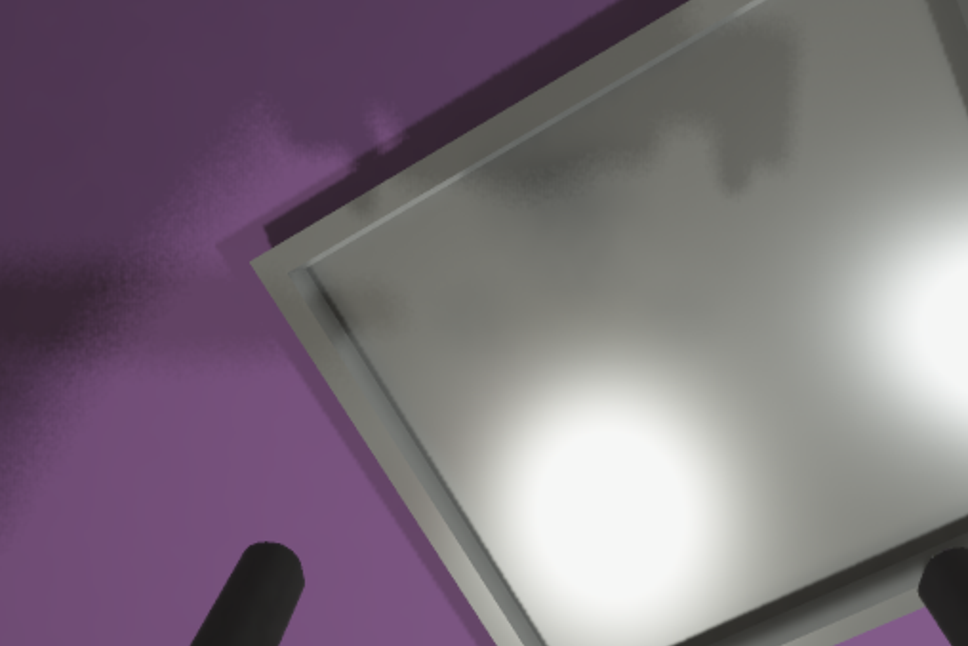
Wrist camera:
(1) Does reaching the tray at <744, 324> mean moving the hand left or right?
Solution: Right
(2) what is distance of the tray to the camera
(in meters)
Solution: 0.19 m
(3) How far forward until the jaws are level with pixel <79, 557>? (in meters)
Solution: 0.09 m
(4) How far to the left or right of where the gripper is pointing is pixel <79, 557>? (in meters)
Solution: 0.17 m left
